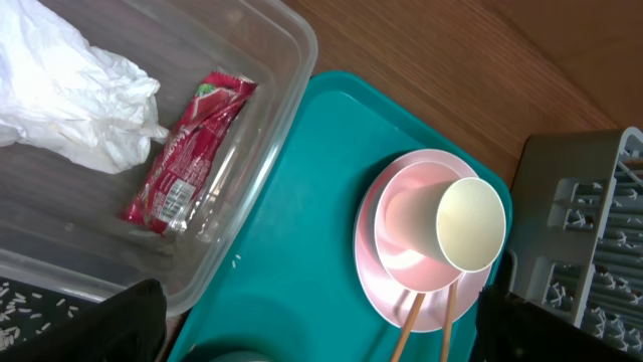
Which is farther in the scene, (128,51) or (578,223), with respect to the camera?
(578,223)

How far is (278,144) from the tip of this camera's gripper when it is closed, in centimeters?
11.3

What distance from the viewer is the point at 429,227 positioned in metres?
0.252

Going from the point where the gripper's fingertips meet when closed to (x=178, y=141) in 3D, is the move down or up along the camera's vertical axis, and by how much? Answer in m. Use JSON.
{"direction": "up", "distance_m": 0.063}

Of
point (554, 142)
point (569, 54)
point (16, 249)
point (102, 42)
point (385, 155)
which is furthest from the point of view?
point (569, 54)

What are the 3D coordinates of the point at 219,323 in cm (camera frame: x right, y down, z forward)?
(-8.5, 11.7, 26.8)

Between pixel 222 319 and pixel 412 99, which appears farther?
pixel 412 99

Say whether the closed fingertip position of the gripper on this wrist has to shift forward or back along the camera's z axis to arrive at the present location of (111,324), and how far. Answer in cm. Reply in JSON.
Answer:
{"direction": "back", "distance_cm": 2.4}

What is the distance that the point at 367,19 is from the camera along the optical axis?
0.335 metres

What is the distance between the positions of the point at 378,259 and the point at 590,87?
0.447 meters

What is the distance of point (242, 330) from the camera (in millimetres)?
276

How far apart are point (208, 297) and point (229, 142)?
0.413 feet

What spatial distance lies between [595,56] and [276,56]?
0.439 m

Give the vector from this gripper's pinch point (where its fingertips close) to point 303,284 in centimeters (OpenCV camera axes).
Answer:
(-1.6, 6.0, 20.5)

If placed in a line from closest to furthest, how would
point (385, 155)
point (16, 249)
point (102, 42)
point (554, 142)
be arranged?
1. point (16, 249)
2. point (102, 42)
3. point (385, 155)
4. point (554, 142)

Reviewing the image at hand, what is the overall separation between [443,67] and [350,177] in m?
0.179

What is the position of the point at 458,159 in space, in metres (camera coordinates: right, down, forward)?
(0.146, -0.025, 0.351)

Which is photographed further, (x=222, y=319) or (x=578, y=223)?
(x=578, y=223)

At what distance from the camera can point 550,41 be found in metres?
0.431

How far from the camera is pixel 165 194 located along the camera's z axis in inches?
9.39

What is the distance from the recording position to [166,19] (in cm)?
25.3

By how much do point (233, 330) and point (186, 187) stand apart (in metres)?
0.126

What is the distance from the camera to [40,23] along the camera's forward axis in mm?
187

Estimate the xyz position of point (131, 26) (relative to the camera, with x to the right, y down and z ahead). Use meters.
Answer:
(-0.145, -0.117, 0.244)

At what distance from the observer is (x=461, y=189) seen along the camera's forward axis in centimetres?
25.7

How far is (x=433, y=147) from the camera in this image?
0.360 metres

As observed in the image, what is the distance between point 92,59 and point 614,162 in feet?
1.542
